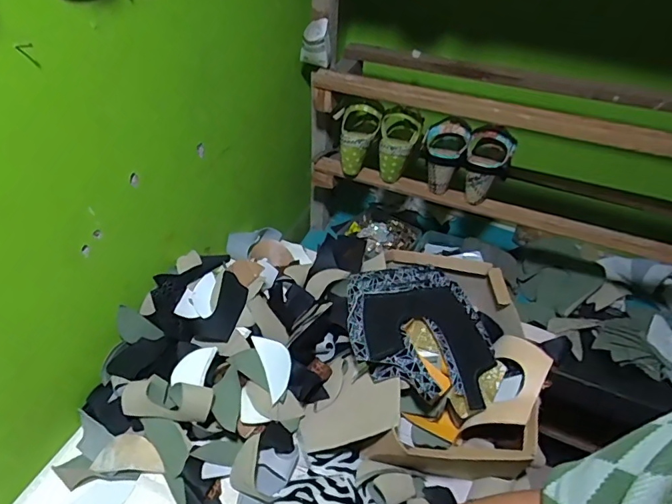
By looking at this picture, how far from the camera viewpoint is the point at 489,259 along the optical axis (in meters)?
1.143

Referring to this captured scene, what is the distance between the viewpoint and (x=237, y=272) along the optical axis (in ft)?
2.465

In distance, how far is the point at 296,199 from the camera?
4.095 ft

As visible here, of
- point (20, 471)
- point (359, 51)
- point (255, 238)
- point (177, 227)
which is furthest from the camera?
point (359, 51)

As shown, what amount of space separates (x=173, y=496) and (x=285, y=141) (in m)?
0.805

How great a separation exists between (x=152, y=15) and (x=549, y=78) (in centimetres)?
74.2

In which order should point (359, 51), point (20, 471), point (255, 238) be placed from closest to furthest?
point (20, 471) → point (255, 238) → point (359, 51)

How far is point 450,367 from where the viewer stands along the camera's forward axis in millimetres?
678

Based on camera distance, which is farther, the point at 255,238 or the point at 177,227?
the point at 255,238

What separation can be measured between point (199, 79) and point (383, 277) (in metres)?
0.431

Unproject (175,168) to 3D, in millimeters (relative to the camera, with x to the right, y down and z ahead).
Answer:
(-257, -133, 726)

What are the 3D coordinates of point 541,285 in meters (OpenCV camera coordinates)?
(0.471, 0.076, 1.126)

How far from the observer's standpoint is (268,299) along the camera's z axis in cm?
76.2

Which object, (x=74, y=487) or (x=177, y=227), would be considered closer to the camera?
(x=74, y=487)

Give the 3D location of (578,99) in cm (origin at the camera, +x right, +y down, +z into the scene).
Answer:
(46.1, -29.2, 94.1)

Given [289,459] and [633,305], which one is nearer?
[289,459]

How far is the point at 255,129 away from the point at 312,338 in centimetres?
53.1

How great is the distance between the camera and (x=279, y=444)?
0.661 meters

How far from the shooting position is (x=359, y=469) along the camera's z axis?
661mm

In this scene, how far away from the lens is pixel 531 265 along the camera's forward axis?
1.153 metres

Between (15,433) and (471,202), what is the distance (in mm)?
856

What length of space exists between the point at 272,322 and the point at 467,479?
0.359m

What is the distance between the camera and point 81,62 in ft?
1.635
